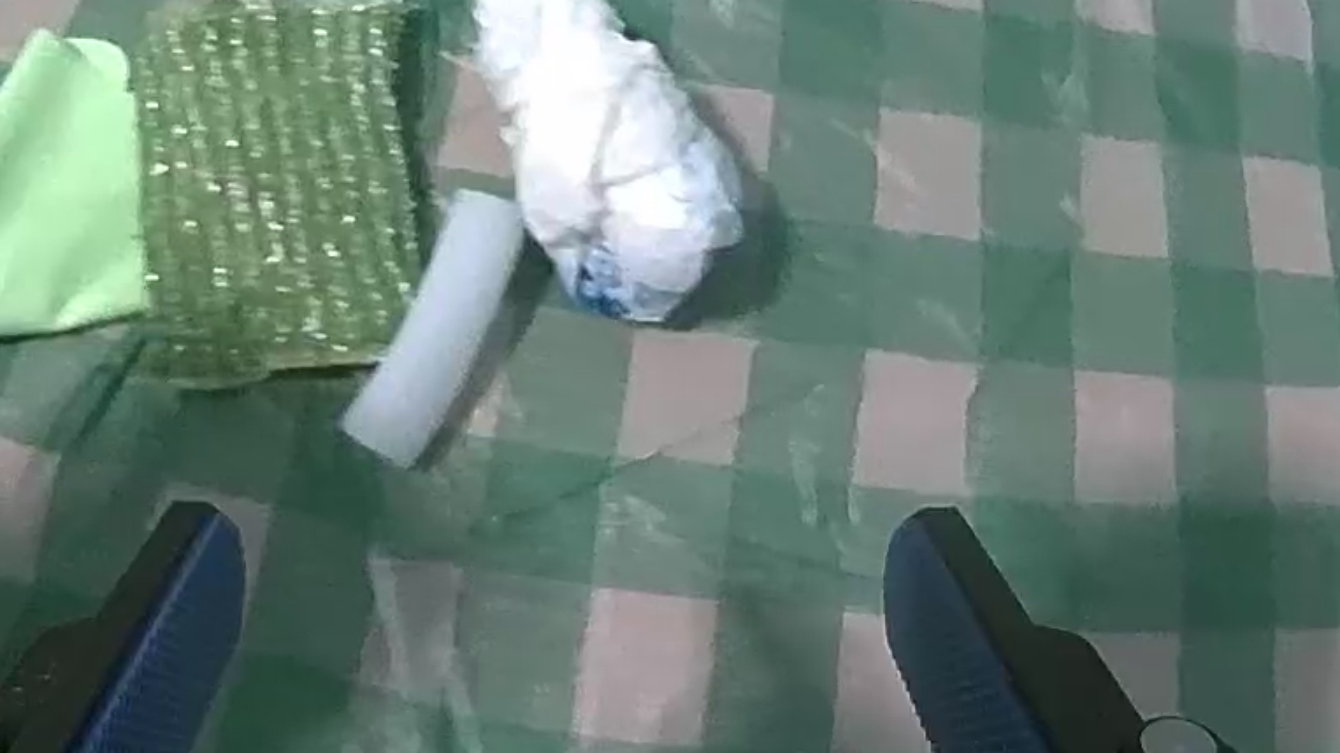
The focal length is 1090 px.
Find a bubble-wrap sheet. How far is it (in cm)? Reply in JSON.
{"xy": [276, 185], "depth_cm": 26.8}
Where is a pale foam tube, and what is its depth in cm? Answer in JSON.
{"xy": [434, 351], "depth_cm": 25.1}
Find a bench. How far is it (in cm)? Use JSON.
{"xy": [1224, 343], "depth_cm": 25.8}
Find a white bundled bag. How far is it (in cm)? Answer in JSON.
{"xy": [610, 150], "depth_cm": 24.1}
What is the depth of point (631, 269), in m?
0.243
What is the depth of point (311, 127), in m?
0.274
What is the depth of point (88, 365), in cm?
26.0
